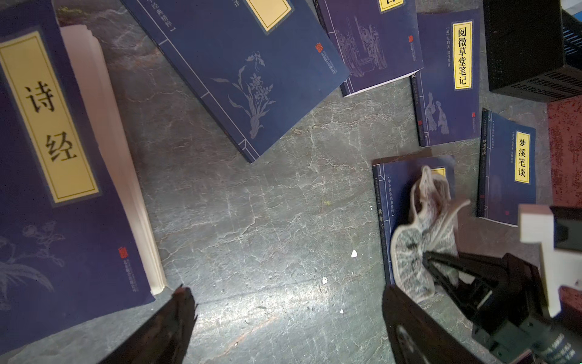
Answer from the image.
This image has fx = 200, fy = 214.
In this image, the depth of the desk at x=267, y=220 is roughly 21.1 cm.
The actual distance between the desk at x=267, y=220 and point x=417, y=244 is close to 19.6 cm.
Between point x=240, y=99 and point x=356, y=125, the one that lies farther from the camera is point x=356, y=125.
